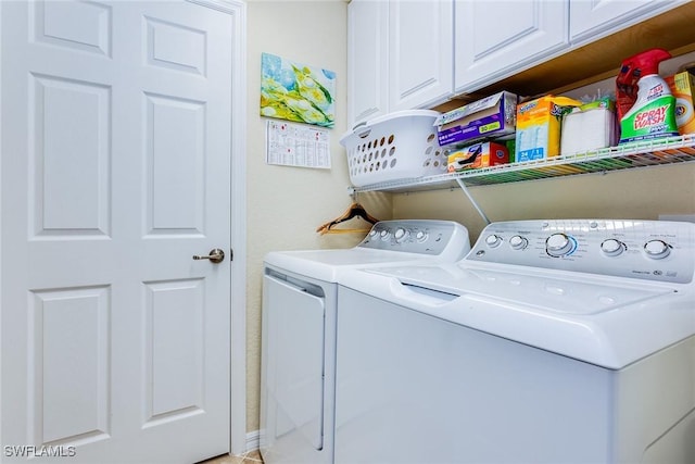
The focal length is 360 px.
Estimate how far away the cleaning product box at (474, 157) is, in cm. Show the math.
Opposite edges: (447, 160), (508, 151)
Actual size ≈ 22.4 cm
Apparent size = √((508 - 447)² + (160 - 151)²) = 62 px
Distance from the camera = focal length · actual size / apparent size = 360 · 22.4 / 62 = 130.1 cm
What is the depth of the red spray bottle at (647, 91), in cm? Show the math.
Opposite edges: (642, 52), (649, 139)
Actual size ≈ 22.2 cm
Apparent size = √((649 - 642)² + (139 - 52)²) = 87 px
Distance from the camera = focal length · actual size / apparent size = 360 · 22.2 / 87 = 91.9 cm
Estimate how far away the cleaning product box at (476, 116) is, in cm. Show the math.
Opposite edges: (436, 129), (516, 110)
Actual size ≈ 28.3 cm
Apparent size = √((516 - 436)² + (129 - 110)²) = 82 px
Distance from the camera = focal length · actual size / apparent size = 360 · 28.3 / 82 = 124.2 cm
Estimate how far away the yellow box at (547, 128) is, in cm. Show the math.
Opposite edges: (517, 105), (581, 104)
Actual size ≈ 19.2 cm
Apparent size = √((581 - 517)² + (105 - 104)²) = 64 px
Distance from the camera = focal length · actual size / apparent size = 360 · 19.2 / 64 = 108.0 cm
